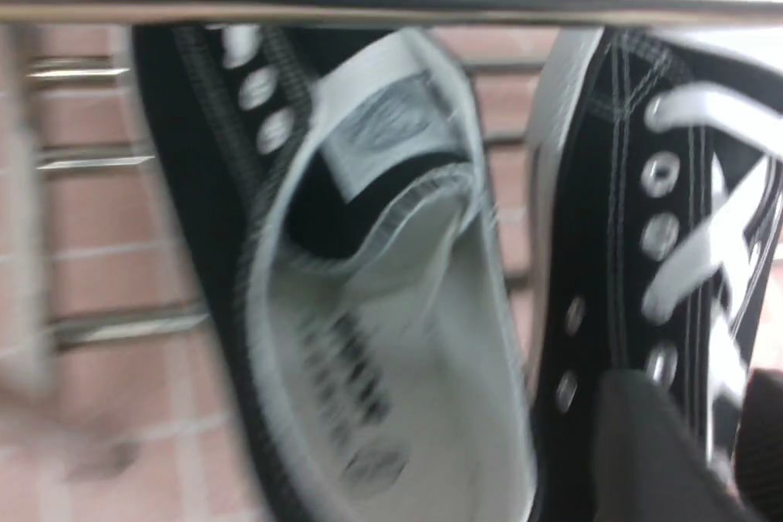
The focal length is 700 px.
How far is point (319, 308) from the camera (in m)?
0.192
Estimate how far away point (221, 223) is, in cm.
16.8
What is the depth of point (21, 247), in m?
0.284
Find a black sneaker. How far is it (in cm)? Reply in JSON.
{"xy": [315, 133], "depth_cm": 15.7}
